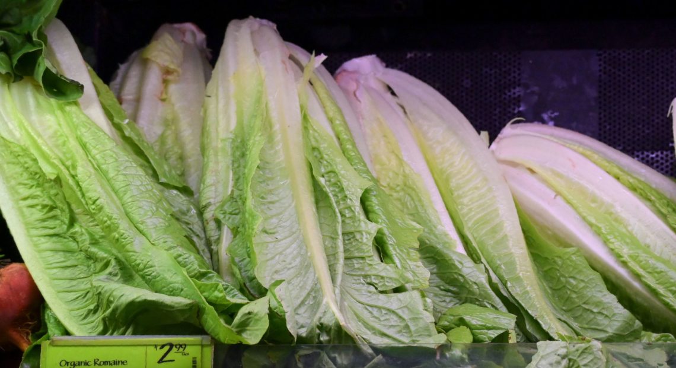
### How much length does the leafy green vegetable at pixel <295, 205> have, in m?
0.270 meters.

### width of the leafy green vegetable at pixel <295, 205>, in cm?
12.7 centimeters.

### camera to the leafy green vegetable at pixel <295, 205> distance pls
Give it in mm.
833 millimeters.

